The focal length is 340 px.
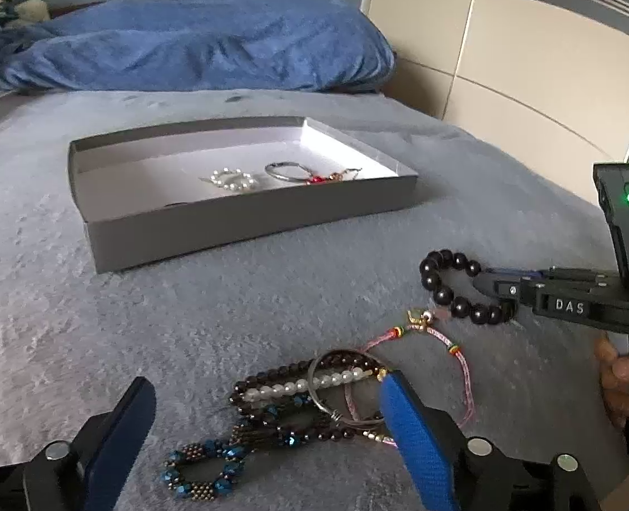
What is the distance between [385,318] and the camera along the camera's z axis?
0.643 feet

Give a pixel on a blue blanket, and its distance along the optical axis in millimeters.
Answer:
(186, 50), 815 millimeters

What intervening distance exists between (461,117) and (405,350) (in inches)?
63.39

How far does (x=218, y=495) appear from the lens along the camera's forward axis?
0.10 metres

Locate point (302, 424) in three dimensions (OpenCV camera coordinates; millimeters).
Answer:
(-4, 68, 127)

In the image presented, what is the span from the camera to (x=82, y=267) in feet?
0.58

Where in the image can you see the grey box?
[247,234]

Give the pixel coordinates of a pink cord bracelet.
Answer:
(459,362)

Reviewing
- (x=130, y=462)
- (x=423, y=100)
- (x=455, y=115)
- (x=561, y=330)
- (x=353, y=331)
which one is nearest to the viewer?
(x=130, y=462)

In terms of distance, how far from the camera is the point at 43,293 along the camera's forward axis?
152mm

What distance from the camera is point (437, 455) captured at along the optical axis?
0.226 feet

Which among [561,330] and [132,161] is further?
[132,161]

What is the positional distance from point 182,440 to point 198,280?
99mm

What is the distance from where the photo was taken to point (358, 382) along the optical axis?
154mm

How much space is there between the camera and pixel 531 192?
559 mm

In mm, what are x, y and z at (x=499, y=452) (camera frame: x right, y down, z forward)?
(48, 47, 66)

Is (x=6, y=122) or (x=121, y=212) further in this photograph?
(x=6, y=122)

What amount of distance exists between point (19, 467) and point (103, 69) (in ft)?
3.34

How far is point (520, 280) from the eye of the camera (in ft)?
0.72

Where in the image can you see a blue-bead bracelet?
(206, 470)

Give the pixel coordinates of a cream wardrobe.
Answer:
(520, 34)

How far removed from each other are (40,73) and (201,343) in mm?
983

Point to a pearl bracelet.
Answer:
(233, 180)
